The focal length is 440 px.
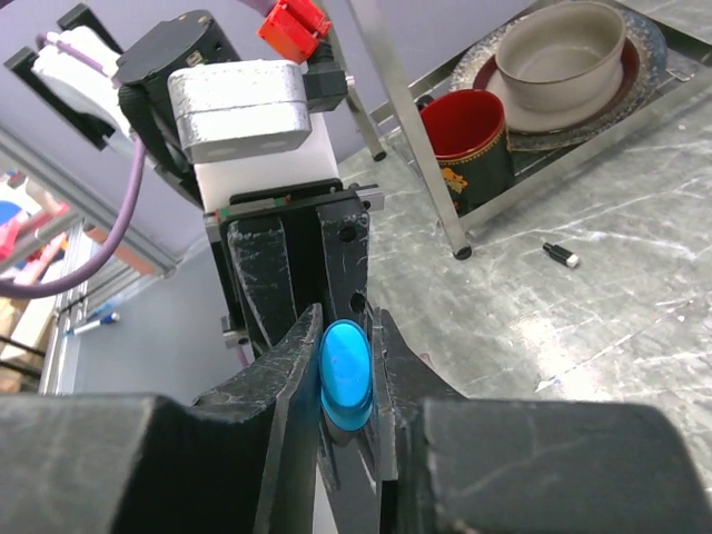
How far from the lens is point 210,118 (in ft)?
0.435

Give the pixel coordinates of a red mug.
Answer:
(473, 138)

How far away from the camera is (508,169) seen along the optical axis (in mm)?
504

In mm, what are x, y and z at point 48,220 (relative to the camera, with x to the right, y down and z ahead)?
(-816, -114, 1118)

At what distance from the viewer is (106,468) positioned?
0.103ft

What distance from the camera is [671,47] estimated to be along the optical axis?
0.551 meters

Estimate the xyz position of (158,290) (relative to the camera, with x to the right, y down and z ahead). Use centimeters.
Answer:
(-36.6, 4.6, 77.5)

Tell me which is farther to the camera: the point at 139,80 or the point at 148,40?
the point at 148,40

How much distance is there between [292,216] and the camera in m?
0.183

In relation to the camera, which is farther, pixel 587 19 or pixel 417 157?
pixel 587 19

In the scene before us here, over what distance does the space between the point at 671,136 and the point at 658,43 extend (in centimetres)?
12.3

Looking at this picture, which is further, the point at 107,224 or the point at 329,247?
the point at 107,224

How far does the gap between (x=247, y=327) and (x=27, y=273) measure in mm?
2300

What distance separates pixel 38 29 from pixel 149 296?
1.389 ft

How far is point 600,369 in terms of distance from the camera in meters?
0.401

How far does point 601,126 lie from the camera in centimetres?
51.2

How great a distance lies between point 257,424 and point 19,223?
58.88 inches

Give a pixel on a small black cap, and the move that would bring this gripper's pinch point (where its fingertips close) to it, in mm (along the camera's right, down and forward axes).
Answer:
(562, 254), offset (221, -30, 325)

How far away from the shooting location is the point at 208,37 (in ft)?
0.661
